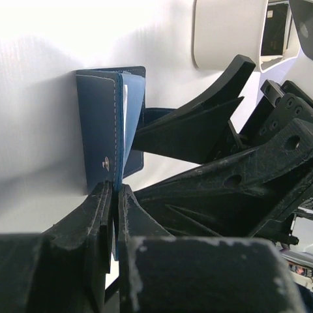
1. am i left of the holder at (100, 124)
no
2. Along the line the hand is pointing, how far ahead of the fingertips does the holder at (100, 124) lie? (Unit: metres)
The holder at (100, 124) is 0.043 metres ahead.
